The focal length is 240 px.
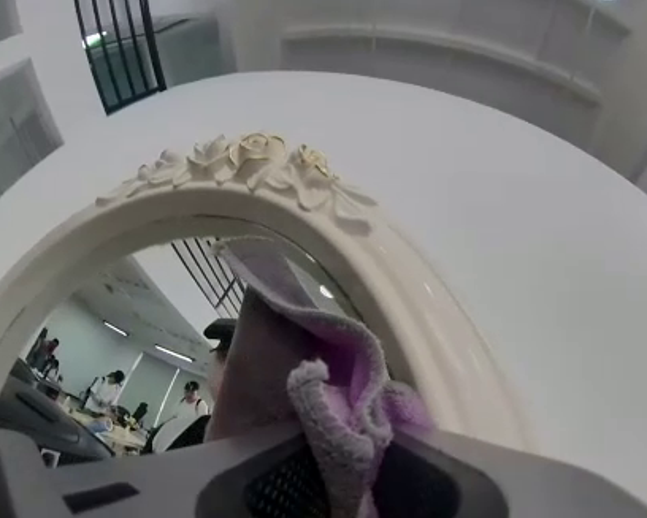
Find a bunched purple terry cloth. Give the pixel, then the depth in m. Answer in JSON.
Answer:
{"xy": [319, 422], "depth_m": 0.070}

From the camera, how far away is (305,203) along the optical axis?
174 millimetres

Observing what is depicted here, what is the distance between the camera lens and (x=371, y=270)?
0.421ft

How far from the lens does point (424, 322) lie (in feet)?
0.336

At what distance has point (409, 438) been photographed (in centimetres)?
6.8

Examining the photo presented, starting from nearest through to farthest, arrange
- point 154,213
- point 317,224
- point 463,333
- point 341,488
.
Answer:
point 341,488 → point 463,333 → point 317,224 → point 154,213

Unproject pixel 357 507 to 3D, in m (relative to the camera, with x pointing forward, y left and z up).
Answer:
(0.067, -0.011, -0.103)

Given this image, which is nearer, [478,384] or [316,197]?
[478,384]

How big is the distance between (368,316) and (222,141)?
0.221 m

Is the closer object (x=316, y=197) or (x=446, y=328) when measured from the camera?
(x=446, y=328)

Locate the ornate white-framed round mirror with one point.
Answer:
(438,358)

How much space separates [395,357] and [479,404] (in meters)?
0.042

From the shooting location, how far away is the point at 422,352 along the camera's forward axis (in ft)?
0.302

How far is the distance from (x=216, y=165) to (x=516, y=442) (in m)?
0.291

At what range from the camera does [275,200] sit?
188mm

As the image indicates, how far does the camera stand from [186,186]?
22.2 cm

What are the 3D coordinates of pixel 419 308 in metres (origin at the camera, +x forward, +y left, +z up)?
(0.108, -0.046, -0.023)

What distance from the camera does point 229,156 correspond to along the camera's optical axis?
22.2 centimetres
